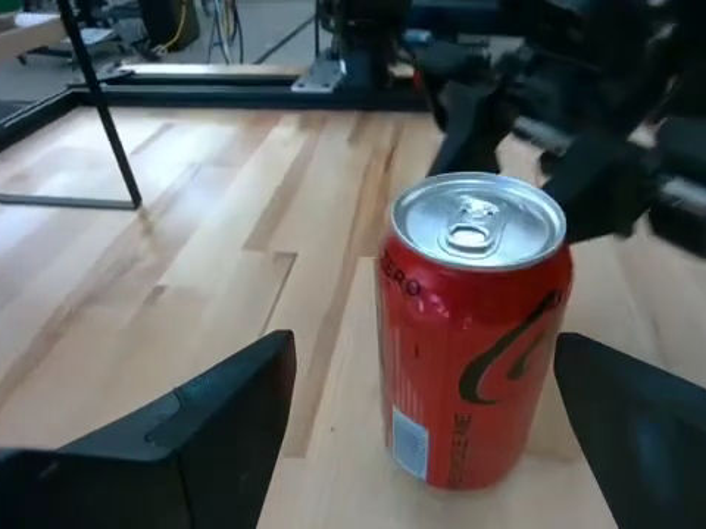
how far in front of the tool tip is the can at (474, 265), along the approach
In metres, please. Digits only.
0.026

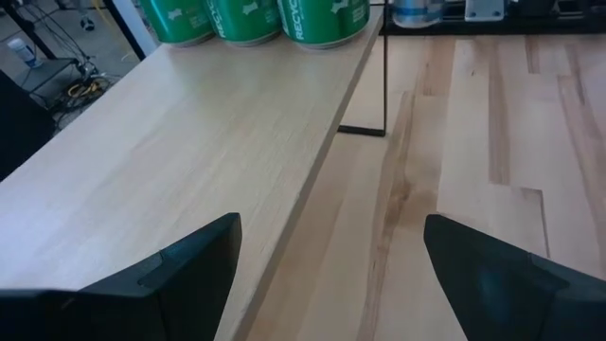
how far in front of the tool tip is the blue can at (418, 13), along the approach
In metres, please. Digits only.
0.251

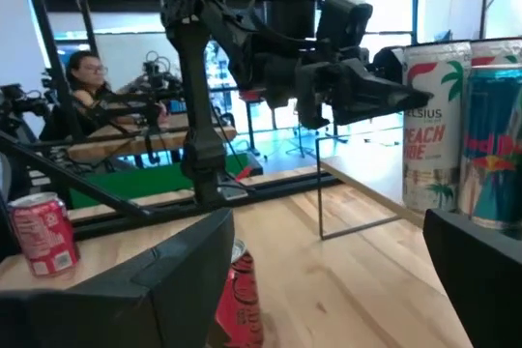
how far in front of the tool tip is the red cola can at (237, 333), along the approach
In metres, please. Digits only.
0.133

